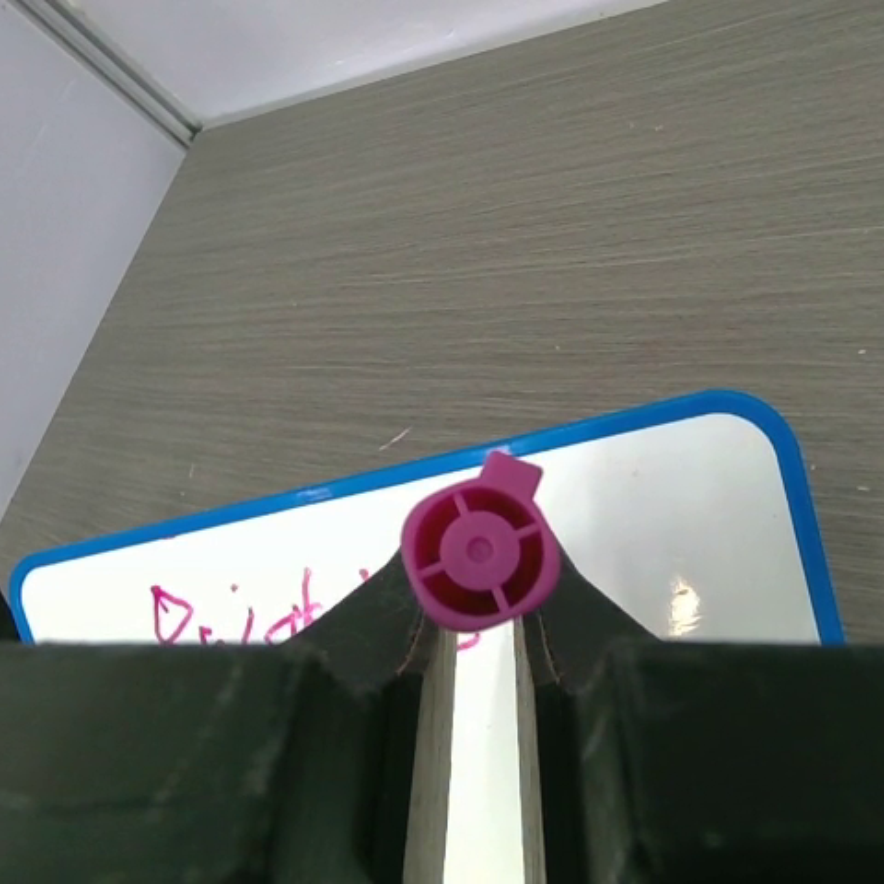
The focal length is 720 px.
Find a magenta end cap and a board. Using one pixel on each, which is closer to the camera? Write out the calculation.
Magenta end cap: at (479, 547), depth: about 8.3 cm
Board: at (678, 501), depth: about 19.3 cm
Depths: 8.3 < 19.3
Answer: magenta end cap
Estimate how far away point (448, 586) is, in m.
0.082
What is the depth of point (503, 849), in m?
0.234
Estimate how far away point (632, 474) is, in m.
0.196
